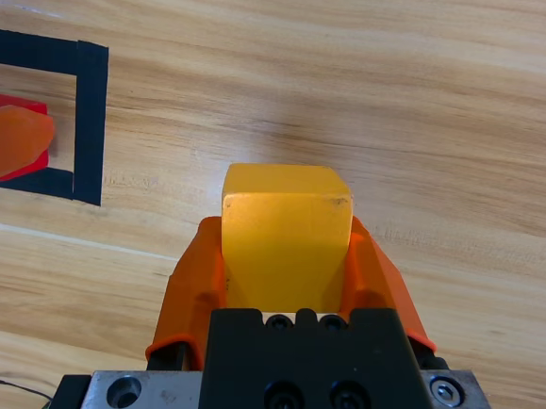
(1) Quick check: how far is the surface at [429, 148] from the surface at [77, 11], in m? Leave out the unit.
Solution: 0.227
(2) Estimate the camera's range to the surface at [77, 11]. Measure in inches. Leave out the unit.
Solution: 8.5
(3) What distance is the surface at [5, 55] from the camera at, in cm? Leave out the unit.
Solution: 22.7
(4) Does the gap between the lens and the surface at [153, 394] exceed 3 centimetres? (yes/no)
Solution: yes
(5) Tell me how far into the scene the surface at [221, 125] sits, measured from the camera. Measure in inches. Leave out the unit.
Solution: 9.0
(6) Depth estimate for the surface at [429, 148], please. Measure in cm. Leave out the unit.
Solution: 22.5
